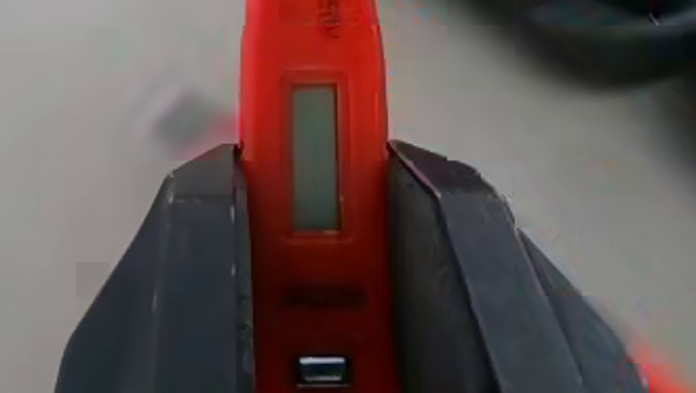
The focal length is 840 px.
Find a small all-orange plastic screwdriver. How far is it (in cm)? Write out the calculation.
Position in the image: (315, 127)
Edge pixels: (241, 111), (384, 105)
Span in the image = sqrt((384 - 241)**2 + (111 - 105)**2) = 143 px
Physical span ~ 1.5 cm
Distance from the camera = focal length * physical span / span in the image = 840 * 1.5 / 143 = 8.8 cm
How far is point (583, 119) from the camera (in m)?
0.189
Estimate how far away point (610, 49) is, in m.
0.194
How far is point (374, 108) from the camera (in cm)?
8.9
